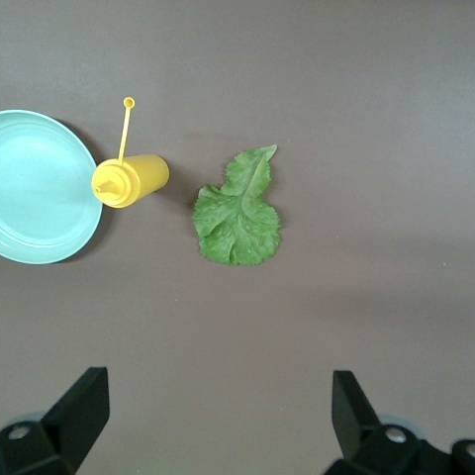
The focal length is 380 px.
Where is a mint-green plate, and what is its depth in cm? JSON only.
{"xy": [21, 170], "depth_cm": 50.5}
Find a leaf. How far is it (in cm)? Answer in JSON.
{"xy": [237, 225], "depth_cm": 51.4}
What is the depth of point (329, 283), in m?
0.542
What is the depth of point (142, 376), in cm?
58.5
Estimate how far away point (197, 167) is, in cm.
50.6
